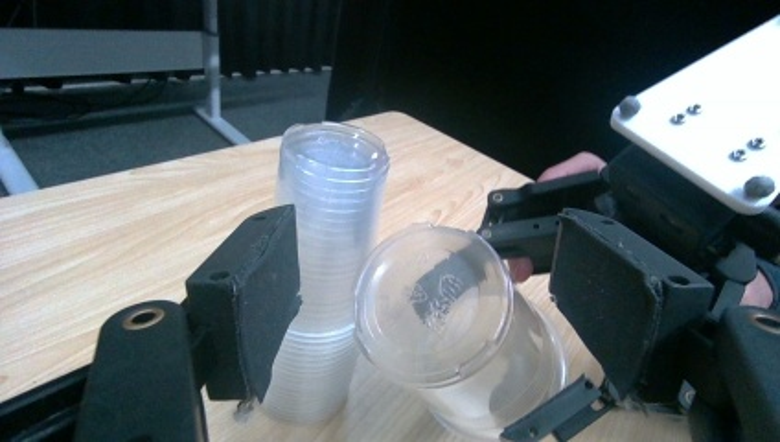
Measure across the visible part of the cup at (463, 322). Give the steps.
Actual size ≈ 4.3 cm
Endpoints: (389, 379), (512, 285)
Apparent size = √((512 − 389)² + (379 − 285)²) = 155 px
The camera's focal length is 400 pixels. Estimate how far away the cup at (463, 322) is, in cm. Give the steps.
Depth = focal length × actual size / apparent size = 400 × 4.3 / 155 = 11.1 cm
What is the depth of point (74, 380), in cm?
5.9
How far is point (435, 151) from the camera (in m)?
0.659
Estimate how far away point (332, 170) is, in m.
0.168
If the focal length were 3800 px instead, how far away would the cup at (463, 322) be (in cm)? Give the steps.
Depth = focal length × actual size / apparent size = 3800 × 4.3 / 155 = 105.4 cm
